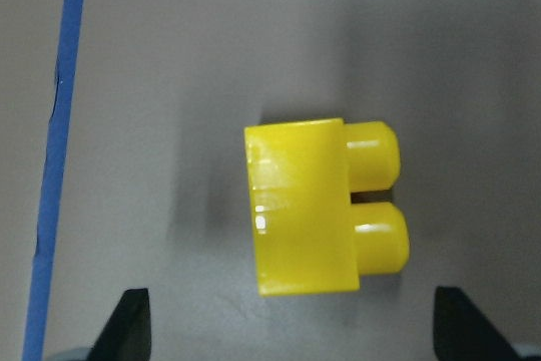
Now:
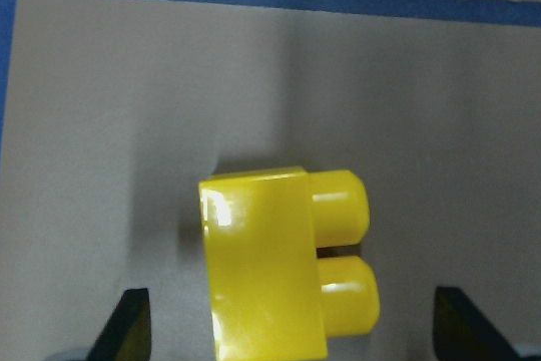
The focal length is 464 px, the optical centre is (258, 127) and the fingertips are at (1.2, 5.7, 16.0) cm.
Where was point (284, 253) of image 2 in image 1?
[320, 194]
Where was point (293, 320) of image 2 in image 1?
[327, 256]
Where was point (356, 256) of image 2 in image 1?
[388, 201]
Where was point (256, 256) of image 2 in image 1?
[295, 196]
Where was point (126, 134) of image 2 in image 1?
[179, 93]
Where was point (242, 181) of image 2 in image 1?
[284, 126]
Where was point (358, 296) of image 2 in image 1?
[388, 237]
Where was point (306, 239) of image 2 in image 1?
[340, 182]
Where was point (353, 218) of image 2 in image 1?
[384, 164]
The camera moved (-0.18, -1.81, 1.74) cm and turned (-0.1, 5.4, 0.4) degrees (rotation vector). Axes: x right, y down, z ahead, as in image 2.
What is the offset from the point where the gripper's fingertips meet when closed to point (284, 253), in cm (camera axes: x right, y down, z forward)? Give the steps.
In image 1: (320, 194)
Lens distortion: small
With the camera's turn undone = (320, 194) rotated by (0.1, -5.4, -0.4) degrees = (276, 192)
Parallax in y = 192 − 253 = -61 px
Pixels from centre = 192 − 127 = 65 px
Depth = (focal length × move down − pixels from centre × move ahead) ÷ parallax = (464 × (-1.81) − 65 × 1.74) ÷ (-61) = (-839.84 − 113.1) ÷ (-61) = -952.94 ÷ (-61) = 15.6 cm
Right of the camera = (x − centre x) × depth ÷ focal length = (284 − 258) × 15.6 ÷ 464 = 0.9 cm
Down from the camera = (y − centre y) × depth ÷ focal length = (253 − 127) × 15.6 ÷ 464 = 4.2 cm
Offset = (right, down, depth) − fingertips = (0.9, 4.2, 15.6) − (1.2, 5.7, 16.0) = (-0.3, -1.5, -0.4) cm
Is that point where the fingertips would close? maybe
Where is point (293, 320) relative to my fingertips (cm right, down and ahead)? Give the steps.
In image 1: (327, 256)
Lens distortion: small
With the camera's turn undone = (327, 256) rotated by (0.1, -5.4, -0.4) degrees = (284, 254)
Parallax in y = 254 − 320 = -66 px
Pixels from centre = 254 − 127 = 127 px
Depth = (focal length × move down − pixels from centre × move ahead) ÷ parallax = (464 × (-1.81) − 127 × 1.74) ÷ (-66) = (-839.84 − 220.98) ÷ (-66) = -1060.82 ÷ (-66) = 16.1 cm
Right of the camera = (x − centre x) × depth ÷ focal length = (293 − 258) × 16.1 ÷ 464 = 1.2 cm
Down from the camera = (y − centre y) × depth ÷ focal length = (320 − 127) × 16.1 ÷ 464 = 6.7 cm
Offset = (right, down, depth) − fingertips = (1.2, 6.7, 16.1) − (1.2, 5.7, 16.0) = (0.0, 1.0, 0.1) cm
Is that point where the fingertips would close? yes
